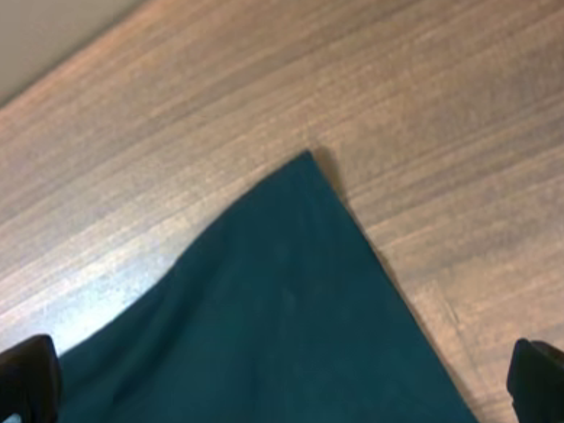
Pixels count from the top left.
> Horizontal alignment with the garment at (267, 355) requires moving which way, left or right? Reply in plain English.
To grasp the garment at (267, 355), the jaws have to slide left.
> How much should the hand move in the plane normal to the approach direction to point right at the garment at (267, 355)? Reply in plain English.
The sideways and vertical offset from the gripper's axis to the garment at (267, 355) is 19mm to the left and 158mm down.
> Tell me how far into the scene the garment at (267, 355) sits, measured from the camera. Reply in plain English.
From the look of it, the garment at (267, 355) is 310mm from the camera.
